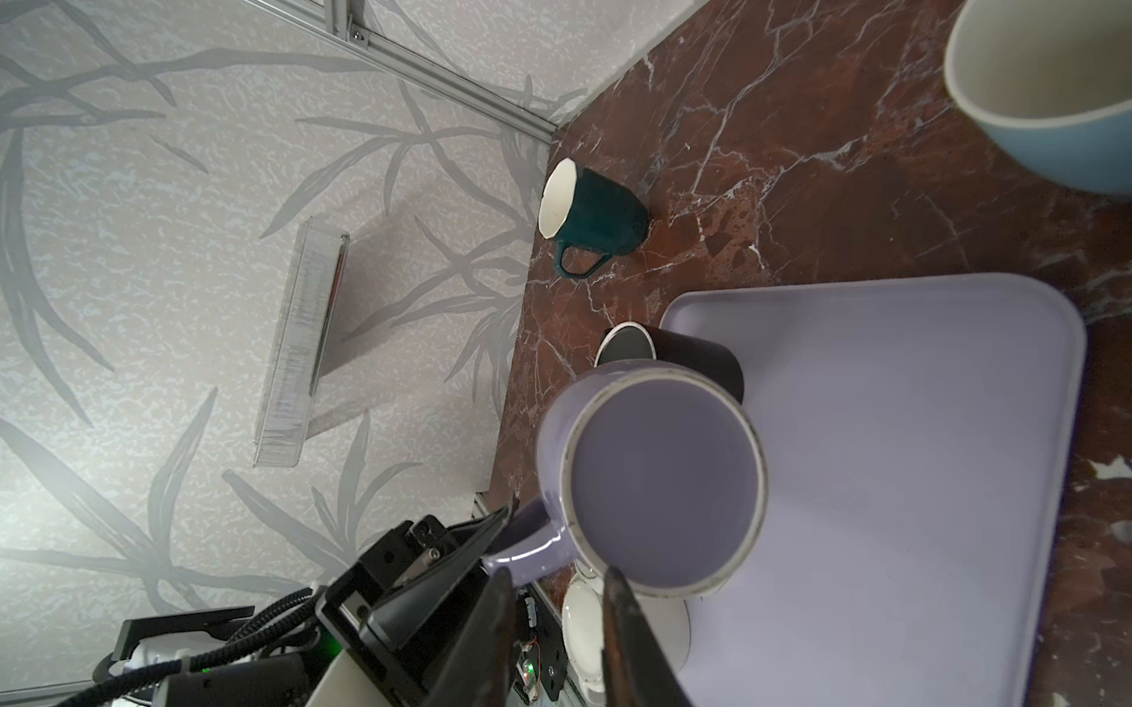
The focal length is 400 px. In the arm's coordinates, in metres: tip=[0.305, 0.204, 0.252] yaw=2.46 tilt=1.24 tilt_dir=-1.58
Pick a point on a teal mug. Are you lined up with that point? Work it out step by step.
Teal mug: at (591, 214)
Where the gripper would land, going straight down: (968, 556)
Gap right in the picture ≈ -0.194 m
Gap up in the picture ≈ 0.304 m
Picture right, in the arm's axes = (cos(yaw), sin(yaw)) = (cos(2.46), sin(2.46)) = (-0.777, 0.630)
Picture up, in the arm's axes = (-sin(yaw), cos(yaw)) = (-0.630, -0.777)
Move = gap right × picture right + gap up × picture up = -0.194 × (-0.777, 0.630) + 0.304 × (-0.630, -0.777) = (-0.041, -0.358) m
Goal = tip + move = (0.305, 0.204) + (-0.041, -0.358) = (0.264, -0.154) m
Distance to move = √((-0.041)² + (-0.358)²) = 0.360 m
Lined up (within 0.02 m)? 0.360 ≥ 0.02, so no
